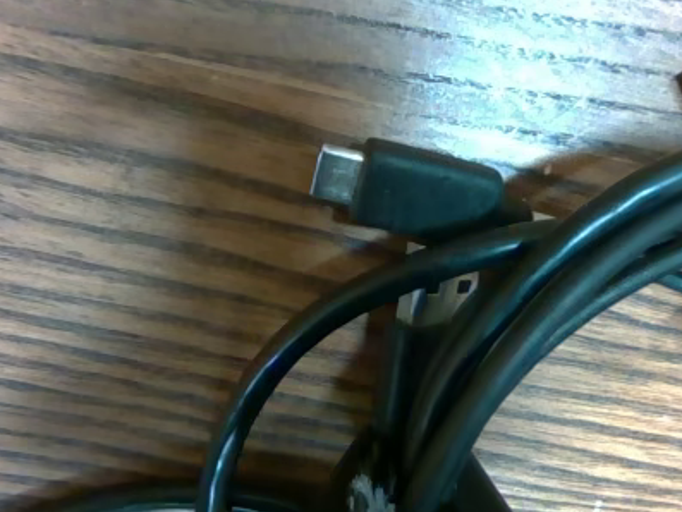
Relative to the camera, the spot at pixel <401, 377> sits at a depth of 0.086 m.
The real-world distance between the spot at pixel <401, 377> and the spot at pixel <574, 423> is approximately 0.036 m.
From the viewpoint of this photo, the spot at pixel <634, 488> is 0.100 m away.
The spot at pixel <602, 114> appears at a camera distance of 0.086 m.
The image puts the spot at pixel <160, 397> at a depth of 0.094 m.
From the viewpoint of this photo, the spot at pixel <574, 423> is 0.097 m away.
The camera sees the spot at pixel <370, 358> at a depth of 0.094 m.
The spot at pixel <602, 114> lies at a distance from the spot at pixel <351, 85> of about 0.041 m.
